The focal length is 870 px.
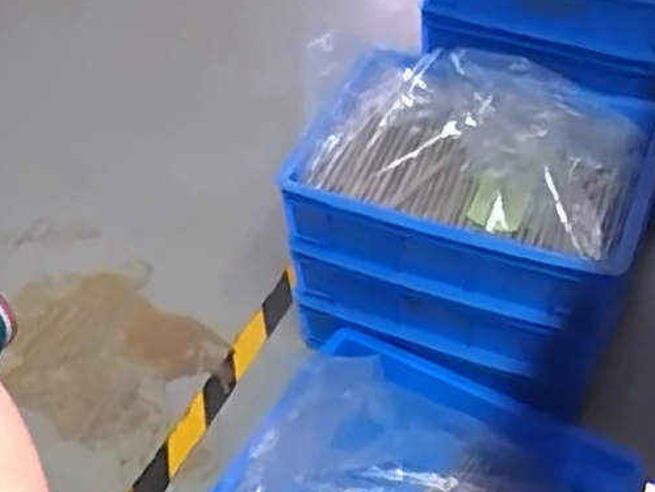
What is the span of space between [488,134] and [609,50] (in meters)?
0.246

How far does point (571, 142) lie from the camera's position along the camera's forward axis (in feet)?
3.216

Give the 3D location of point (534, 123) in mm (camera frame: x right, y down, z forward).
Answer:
(233, -137, 975)

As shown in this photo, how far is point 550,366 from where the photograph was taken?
1.034m

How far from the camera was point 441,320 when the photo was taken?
107.4cm

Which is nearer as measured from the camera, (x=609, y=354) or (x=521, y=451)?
(x=521, y=451)

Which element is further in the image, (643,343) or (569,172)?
(643,343)

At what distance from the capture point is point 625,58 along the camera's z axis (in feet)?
3.767

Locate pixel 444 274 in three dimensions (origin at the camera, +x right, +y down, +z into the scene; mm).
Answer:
(136, 34, 1013)

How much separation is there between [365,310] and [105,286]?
43.8 centimetres

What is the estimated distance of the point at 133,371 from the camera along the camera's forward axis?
121.9cm

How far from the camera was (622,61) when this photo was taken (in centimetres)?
115.1

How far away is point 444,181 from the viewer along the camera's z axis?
102.3cm

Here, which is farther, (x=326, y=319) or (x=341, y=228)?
(x=326, y=319)

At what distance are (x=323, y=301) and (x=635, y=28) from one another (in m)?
0.539

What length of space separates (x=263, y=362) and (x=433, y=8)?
0.577 metres

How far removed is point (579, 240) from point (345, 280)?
30.8 centimetres

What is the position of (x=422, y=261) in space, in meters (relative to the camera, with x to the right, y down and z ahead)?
(0.110, 0.018, 1.015)

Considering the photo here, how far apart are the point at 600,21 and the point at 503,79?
174 mm

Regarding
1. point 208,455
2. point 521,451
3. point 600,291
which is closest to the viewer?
point 600,291

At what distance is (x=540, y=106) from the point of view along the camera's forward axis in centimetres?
104.9

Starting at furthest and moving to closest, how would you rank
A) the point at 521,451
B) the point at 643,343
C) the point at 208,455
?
the point at 643,343 > the point at 208,455 > the point at 521,451

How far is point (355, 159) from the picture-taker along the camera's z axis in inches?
40.88
